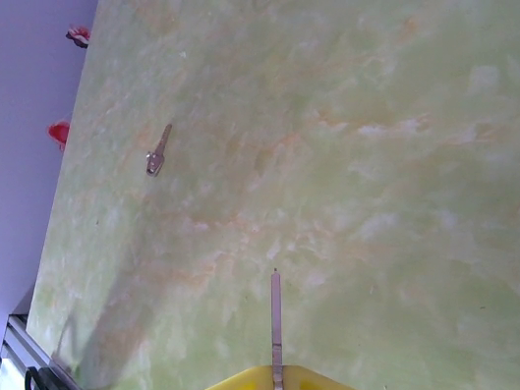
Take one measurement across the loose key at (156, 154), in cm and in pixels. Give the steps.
Physical size ≈ 5.3 cm
Endpoints: (147, 174), (171, 125)
Apparent size = √((171 - 147)² + (174 - 125)²) = 55 px
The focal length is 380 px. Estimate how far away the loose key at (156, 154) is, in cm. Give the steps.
Distance = focal length · physical size / apparent size = 380 · 5.3 / 55 = 36.6 cm
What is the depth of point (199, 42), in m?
0.359
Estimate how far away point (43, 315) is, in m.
0.524
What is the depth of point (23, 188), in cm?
63.4
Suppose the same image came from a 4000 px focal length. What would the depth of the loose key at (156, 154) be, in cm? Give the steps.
Distance = focal length · physical size / apparent size = 4000 · 5.3 / 55 = 385.5 cm
